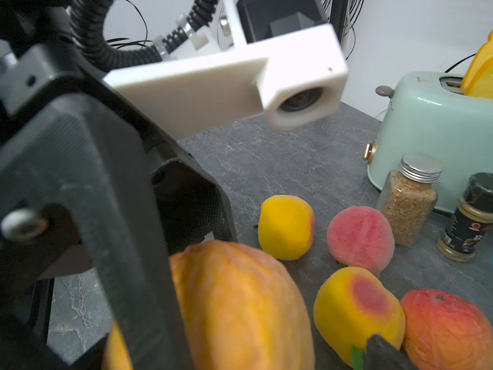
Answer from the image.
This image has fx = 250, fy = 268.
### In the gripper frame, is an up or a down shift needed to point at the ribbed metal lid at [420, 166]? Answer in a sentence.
To aim directly at the ribbed metal lid at [420, 166], the end effector must shift, in its own frame, down.

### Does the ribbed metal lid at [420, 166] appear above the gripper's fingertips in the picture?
Yes.

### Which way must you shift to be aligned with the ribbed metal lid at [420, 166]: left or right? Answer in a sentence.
With respect to the fingers, the ribbed metal lid at [420, 166] is located on the right.

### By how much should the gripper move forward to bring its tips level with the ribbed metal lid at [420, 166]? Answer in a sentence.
Along the gripper's pointing direction, the ribbed metal lid at [420, 166] lies ahead of the fingertips by 20.6 centimetres.

